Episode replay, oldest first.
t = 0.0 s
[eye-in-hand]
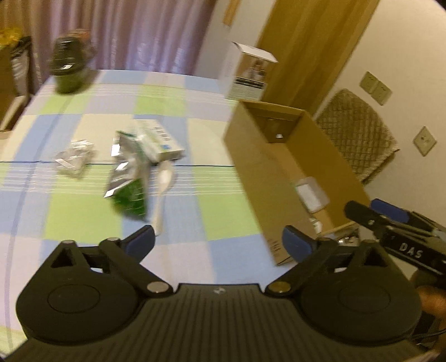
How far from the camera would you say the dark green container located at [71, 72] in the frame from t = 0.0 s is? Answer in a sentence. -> Its depth is about 41.1 centimetres.
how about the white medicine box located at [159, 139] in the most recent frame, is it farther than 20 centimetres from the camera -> yes
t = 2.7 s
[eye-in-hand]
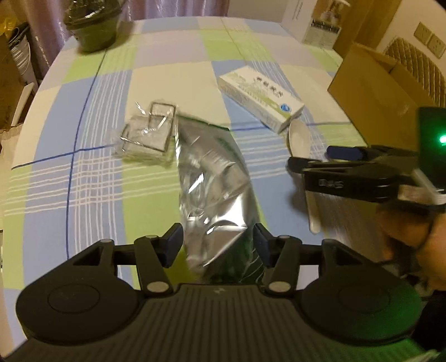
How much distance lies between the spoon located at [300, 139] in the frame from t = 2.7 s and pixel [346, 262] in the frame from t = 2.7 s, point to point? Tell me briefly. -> roughly 22.1 centimetres
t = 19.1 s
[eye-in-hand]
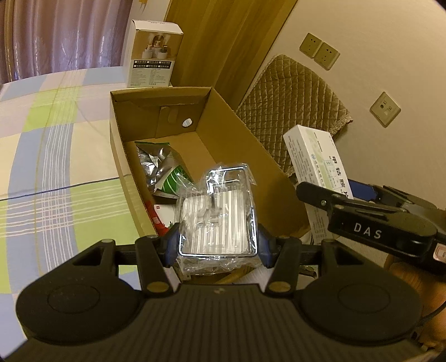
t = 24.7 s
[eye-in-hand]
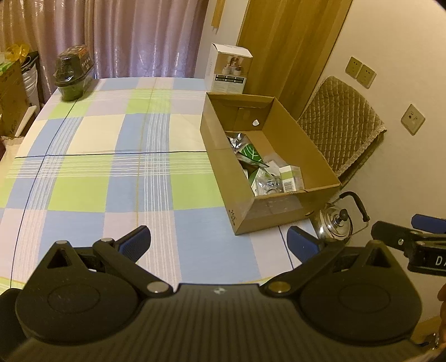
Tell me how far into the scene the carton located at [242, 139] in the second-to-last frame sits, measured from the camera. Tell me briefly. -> Looks like 36.9 centimetres.
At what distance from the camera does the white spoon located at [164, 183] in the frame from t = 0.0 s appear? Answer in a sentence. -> The white spoon located at [164, 183] in the frame from t = 0.0 s sits about 39.3 centimetres away.
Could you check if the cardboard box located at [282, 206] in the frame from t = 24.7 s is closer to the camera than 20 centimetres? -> no
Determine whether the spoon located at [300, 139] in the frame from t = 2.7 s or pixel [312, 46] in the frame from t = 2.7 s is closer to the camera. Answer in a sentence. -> The spoon located at [300, 139] in the frame from t = 2.7 s is closest.
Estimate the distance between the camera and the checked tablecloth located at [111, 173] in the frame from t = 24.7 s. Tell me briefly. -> About 43.7 centimetres from the camera.
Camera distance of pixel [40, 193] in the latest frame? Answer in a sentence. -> Its depth is about 34.9 centimetres.
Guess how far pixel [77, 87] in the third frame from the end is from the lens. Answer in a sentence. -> I'd say 27.5 centimetres.
